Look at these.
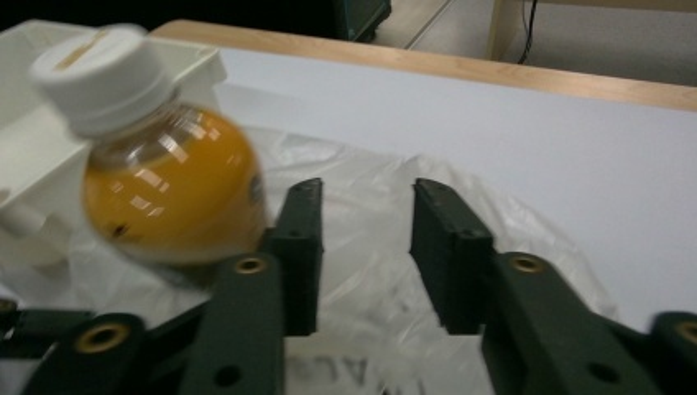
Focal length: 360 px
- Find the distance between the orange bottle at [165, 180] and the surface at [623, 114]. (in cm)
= 34
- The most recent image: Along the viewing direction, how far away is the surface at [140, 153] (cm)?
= 10
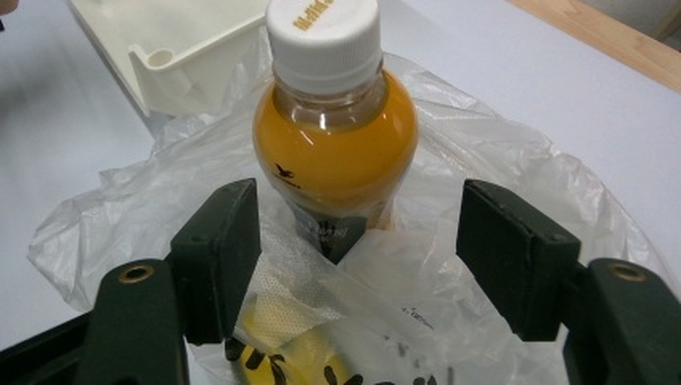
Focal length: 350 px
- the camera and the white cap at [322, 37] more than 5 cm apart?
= Yes.
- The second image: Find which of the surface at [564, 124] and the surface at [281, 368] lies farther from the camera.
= surface at [564, 124]
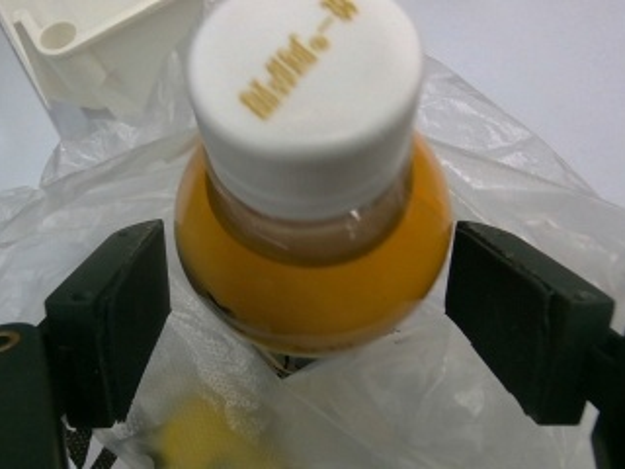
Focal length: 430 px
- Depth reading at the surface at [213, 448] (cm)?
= 13
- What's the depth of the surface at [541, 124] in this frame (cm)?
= 24
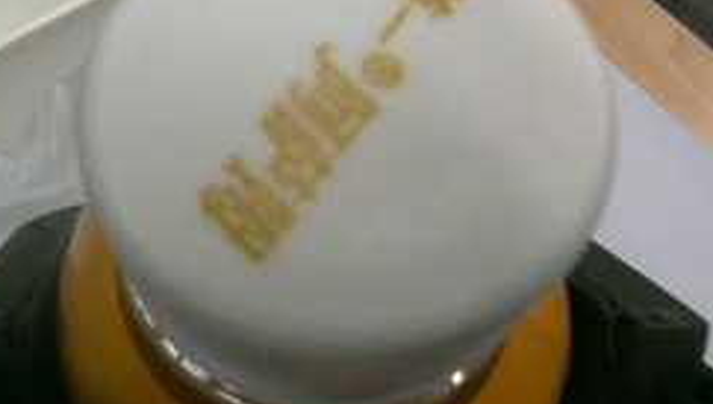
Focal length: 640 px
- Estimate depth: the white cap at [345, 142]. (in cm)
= 5
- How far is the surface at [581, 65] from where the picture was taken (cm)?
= 5
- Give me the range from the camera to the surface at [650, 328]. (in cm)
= 8
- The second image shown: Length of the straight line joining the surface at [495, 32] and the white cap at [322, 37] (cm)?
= 31
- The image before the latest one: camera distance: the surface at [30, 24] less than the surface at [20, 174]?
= Yes.
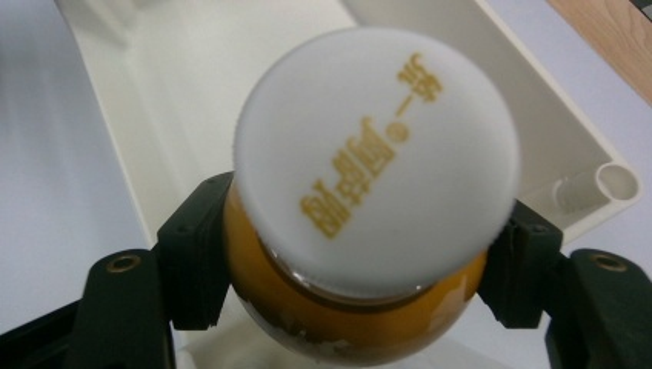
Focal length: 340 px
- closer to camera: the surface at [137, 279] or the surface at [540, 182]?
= surface at [137, 279]
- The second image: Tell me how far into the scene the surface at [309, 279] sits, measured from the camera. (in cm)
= 15
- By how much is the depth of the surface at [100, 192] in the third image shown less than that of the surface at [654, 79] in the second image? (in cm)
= 15
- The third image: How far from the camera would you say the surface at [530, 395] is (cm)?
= 8
